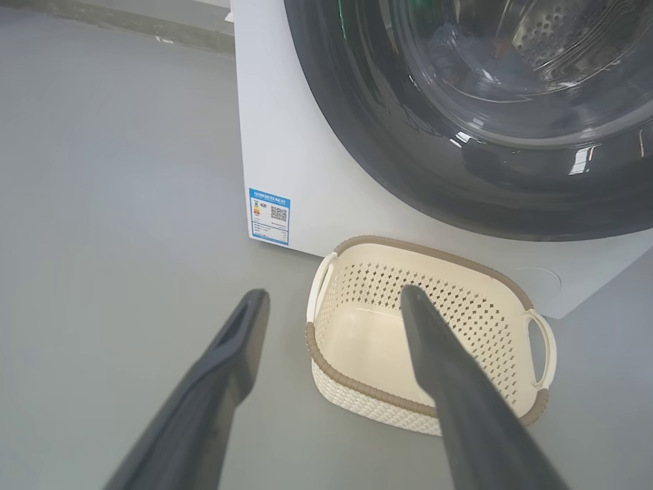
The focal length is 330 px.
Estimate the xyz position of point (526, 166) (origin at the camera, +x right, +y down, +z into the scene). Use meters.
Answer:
(0.214, -0.084, 0.344)

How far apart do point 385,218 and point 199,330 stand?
31.2 centimetres

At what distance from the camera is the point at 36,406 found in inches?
15.93

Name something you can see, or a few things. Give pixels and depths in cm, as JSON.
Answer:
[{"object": "washing machine", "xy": [290, 136], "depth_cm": 41.7}]

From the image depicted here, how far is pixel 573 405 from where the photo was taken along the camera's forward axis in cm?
47.5

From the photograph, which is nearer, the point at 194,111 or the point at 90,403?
the point at 90,403

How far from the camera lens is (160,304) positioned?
511mm

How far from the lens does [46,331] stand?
46.6 cm

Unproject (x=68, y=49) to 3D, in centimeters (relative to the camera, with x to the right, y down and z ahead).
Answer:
(-80.2, -60.8, 103.0)

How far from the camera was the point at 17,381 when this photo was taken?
420 millimetres

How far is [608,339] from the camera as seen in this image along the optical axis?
559 millimetres

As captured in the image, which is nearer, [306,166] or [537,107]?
[537,107]

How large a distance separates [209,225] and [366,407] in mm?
419

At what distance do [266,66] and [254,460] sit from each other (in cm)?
44.7

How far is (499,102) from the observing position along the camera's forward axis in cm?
34.0

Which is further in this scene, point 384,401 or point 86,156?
point 86,156

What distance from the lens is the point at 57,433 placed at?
39.0 cm

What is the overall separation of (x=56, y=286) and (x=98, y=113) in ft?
1.675
